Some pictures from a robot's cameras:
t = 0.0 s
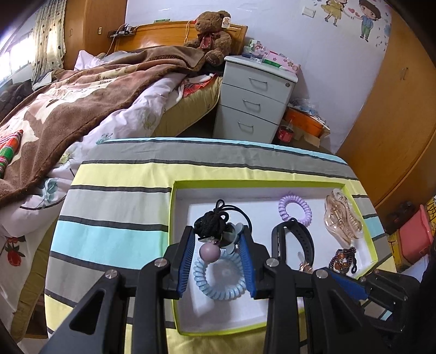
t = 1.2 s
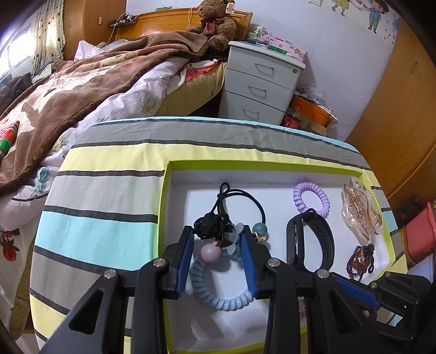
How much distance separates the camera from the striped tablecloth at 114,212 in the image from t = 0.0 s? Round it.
17 cm
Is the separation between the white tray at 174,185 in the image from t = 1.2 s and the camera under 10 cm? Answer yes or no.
no
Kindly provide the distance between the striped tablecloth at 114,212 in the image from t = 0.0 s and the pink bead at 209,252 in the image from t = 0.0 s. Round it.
13 cm
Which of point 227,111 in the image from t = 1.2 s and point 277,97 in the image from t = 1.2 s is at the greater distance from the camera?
point 227,111 in the image from t = 1.2 s
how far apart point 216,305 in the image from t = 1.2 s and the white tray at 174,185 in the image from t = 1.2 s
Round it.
11 cm
